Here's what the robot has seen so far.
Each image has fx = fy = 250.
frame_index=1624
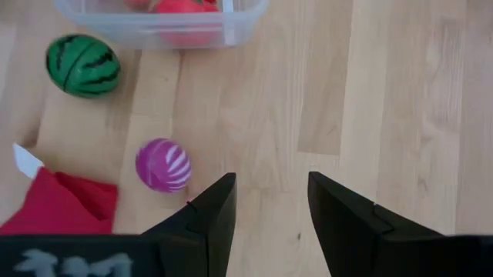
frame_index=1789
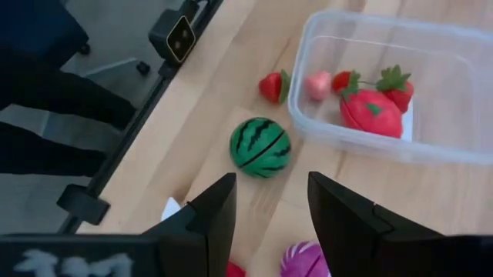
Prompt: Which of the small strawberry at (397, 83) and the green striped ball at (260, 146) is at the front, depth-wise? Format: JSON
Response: {"answer": "green striped ball"}

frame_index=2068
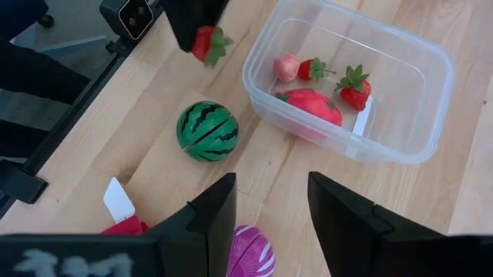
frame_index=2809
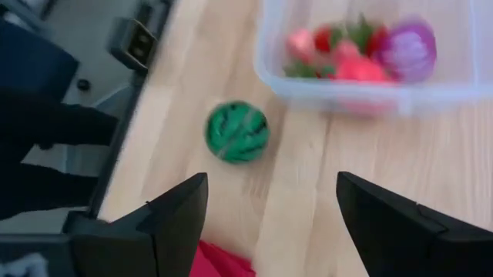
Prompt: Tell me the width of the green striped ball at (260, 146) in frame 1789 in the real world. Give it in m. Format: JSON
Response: {"answer_m": 0.057}

